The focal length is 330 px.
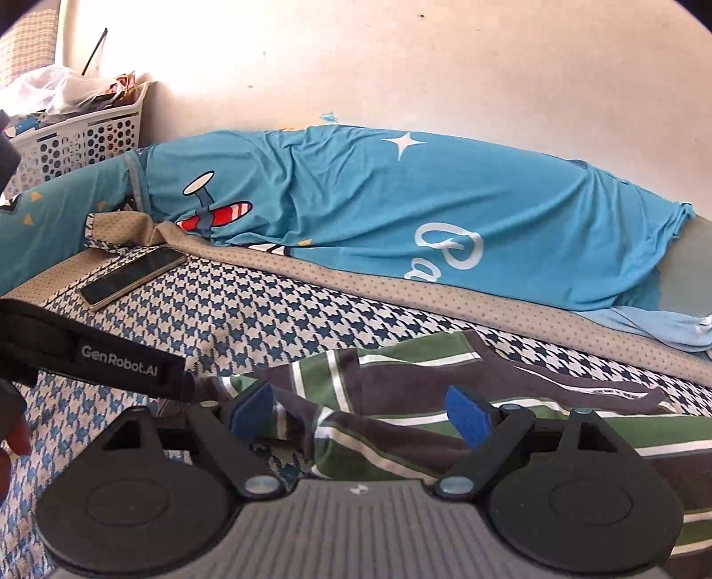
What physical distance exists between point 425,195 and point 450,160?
49 millimetres

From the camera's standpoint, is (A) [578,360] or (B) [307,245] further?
(B) [307,245]

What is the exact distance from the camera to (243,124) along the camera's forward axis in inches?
19.36

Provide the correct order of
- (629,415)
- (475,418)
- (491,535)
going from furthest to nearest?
(629,415) → (475,418) → (491,535)

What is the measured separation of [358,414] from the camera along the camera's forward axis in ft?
0.746

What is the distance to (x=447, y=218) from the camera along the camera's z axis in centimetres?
33.7

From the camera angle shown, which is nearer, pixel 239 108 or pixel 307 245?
pixel 307 245

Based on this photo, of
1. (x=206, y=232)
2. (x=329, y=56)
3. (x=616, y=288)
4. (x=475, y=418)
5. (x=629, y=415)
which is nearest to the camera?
(x=475, y=418)

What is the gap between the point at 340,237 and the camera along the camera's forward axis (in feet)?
1.275

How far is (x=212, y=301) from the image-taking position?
0.349 m

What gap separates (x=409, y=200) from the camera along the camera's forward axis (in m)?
0.349

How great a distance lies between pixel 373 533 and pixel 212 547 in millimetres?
26

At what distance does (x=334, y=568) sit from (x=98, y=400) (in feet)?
0.986

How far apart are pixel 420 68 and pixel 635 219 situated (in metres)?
0.321

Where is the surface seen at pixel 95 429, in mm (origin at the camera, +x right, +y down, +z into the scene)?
(-219, 100, 198)

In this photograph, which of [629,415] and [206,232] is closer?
[629,415]

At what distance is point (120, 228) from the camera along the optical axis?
0.456m

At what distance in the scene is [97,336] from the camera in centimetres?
8.6

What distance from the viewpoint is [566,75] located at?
0.270 m

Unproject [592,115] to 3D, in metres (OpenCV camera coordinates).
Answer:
(0.289, -0.239, 0.279)

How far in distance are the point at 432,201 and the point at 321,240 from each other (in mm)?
143

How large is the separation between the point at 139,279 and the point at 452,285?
1.276ft

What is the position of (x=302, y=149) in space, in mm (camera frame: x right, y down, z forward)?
(-70, -203, 383)
